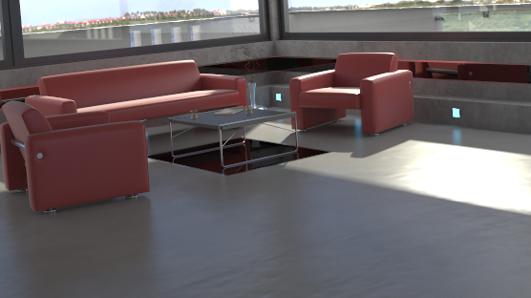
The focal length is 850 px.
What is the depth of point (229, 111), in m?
9.441
